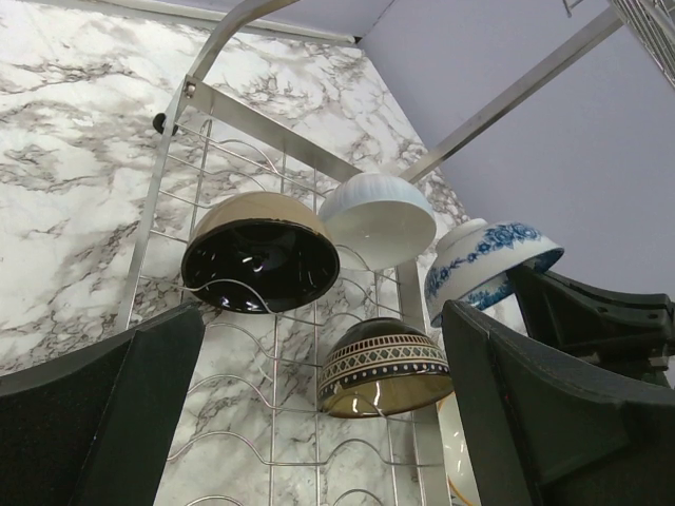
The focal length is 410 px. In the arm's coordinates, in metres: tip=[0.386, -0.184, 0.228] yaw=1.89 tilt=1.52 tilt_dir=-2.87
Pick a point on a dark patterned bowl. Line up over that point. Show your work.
Dark patterned bowl: at (385, 366)
Where the gripper would land: (137, 426)
Offset right in the image ≈ 0.122 m
Offset up in the image ≈ 0.035 m
Image right, in the arm's axes = (cos(yaw), sin(yaw)) = (cos(1.89), sin(1.89)) = (-0.314, 0.949)
Image up, in the arm's axes = (-sin(yaw), cos(yaw)) = (-0.949, -0.314)
Move = offset right × image right + offset up × image up = 0.122 × (-0.314, 0.949) + 0.035 × (-0.949, -0.314) = (-0.072, 0.105) m
New position = tip + move = (0.386, -0.184) + (-0.072, 0.105) = (0.314, -0.079) m
Length of the move = √((-0.072)² + 0.105²) = 0.127 m
Lined up already (within 0.02 m)? 0.127 ≥ 0.02, so no
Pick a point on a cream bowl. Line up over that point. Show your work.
Cream bowl: at (462, 484)
Where the gripper would land: (137, 426)
Offset right in the image ≈ 0.330 m
Offset up in the image ≈ -0.015 m
Image right, in the arm's axes = (cos(yaw), sin(yaw)) = (cos(1.89), sin(1.89)) = (-0.314, 0.949)
Image up, in the arm's axes = (-sin(yaw), cos(yaw)) = (-0.949, -0.314)
Move = offset right × image right + offset up × image up = 0.330 × (-0.314, 0.949) + (-0.015) × (-0.949, -0.314) = (-0.089, 0.318) m
New position = tip + move = (0.386, -0.184) + (-0.089, 0.318) = (0.297, 0.134) m
Length of the move = √((-0.089)² + 0.318²) = 0.330 m
Lined up already (within 0.02 m)? 0.330 ≥ 0.02, so no
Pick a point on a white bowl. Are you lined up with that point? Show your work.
White bowl: at (378, 218)
Where the gripper would land: (137, 426)
Offset right in the image ≈ 0.130 m
Offset up in the image ≈ 0.178 m
Image right, in the arm's axes = (cos(yaw), sin(yaw)) = (cos(1.89), sin(1.89)) = (-0.314, 0.949)
Image up, in the arm's axes = (-sin(yaw), cos(yaw)) = (-0.949, -0.314)
Move = offset right × image right + offset up × image up = 0.130 × (-0.314, 0.949) + 0.178 × (-0.949, -0.314) = (-0.210, 0.067) m
New position = tip + move = (0.386, -0.184) + (-0.210, 0.067) = (0.176, -0.117) m
Length of the move = √((-0.210)² + 0.067²) = 0.220 m
Lined up (within 0.02 m)? 0.220 ≥ 0.02, so no
